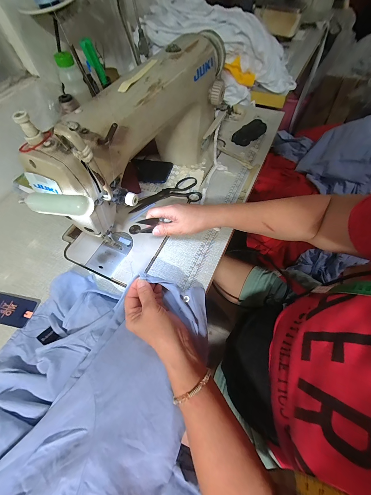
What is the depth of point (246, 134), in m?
0.561
